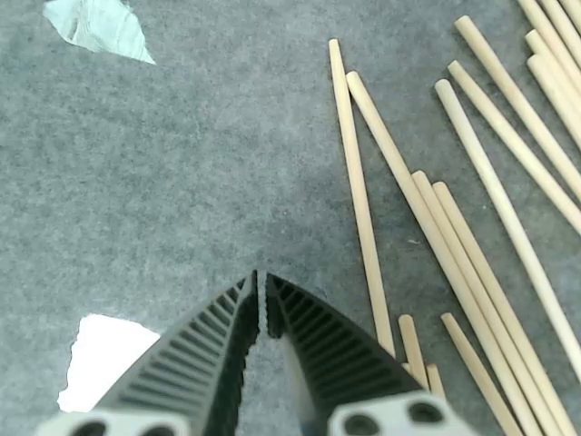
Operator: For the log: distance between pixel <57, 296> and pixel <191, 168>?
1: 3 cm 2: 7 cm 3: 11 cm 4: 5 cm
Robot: 2
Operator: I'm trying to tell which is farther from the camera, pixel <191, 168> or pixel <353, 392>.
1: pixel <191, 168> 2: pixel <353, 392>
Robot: 1
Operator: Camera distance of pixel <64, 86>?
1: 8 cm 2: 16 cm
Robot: 2
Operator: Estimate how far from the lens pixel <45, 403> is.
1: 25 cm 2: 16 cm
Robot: 2
